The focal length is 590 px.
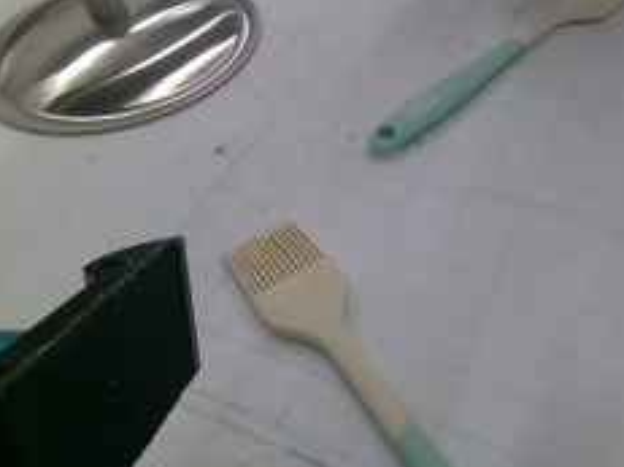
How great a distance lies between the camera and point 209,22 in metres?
0.33

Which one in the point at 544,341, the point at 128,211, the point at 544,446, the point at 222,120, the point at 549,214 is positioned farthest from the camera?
the point at 222,120

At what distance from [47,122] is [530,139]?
0.22 meters

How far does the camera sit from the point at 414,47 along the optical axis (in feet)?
1.00

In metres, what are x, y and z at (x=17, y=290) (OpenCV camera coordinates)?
(-0.107, 0.021, 0.239)

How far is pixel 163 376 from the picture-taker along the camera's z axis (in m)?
0.09

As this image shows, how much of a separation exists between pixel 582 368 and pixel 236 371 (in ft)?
0.38

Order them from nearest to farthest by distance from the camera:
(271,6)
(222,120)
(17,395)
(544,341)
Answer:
(17,395) → (544,341) → (222,120) → (271,6)

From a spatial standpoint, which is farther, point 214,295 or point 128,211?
point 128,211

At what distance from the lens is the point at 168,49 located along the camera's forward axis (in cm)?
31.7

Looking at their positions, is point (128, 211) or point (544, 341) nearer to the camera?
point (544, 341)

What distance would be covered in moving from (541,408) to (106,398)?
0.472ft

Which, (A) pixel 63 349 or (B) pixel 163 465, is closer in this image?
(A) pixel 63 349

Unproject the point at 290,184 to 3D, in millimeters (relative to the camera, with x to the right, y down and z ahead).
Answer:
(-8, -21, 254)

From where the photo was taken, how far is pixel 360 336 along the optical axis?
8.01 inches

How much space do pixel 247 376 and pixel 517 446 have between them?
9.0cm

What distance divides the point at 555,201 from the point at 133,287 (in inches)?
7.51

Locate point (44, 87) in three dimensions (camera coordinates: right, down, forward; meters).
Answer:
(-0.127, -0.071, 0.310)

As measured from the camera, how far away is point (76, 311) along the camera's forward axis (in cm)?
7.6

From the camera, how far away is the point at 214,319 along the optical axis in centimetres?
21.7

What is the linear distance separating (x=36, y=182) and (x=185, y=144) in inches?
2.49

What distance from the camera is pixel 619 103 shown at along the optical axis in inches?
10.15

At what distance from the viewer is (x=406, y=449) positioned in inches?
6.81
